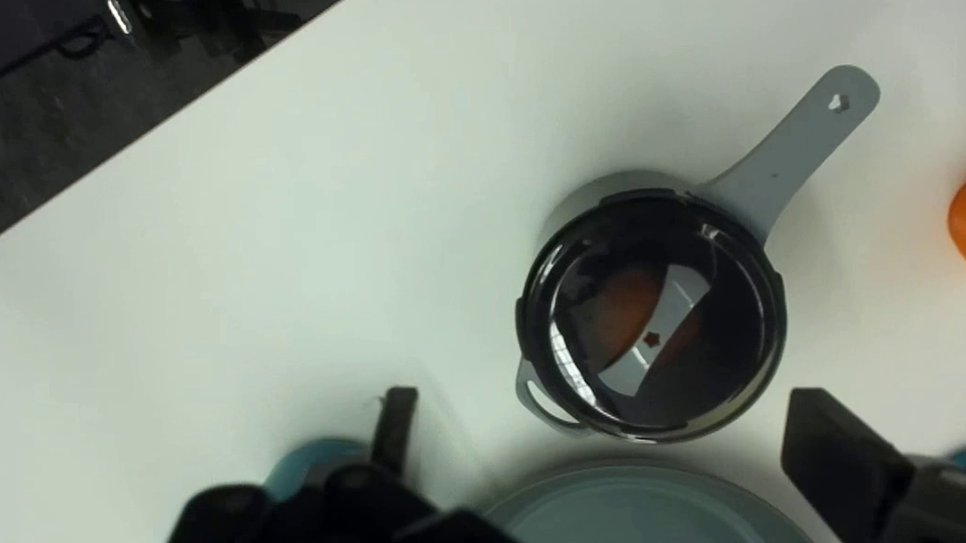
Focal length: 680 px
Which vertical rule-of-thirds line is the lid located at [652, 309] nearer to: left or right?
right
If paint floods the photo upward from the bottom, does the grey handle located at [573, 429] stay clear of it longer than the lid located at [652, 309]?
no
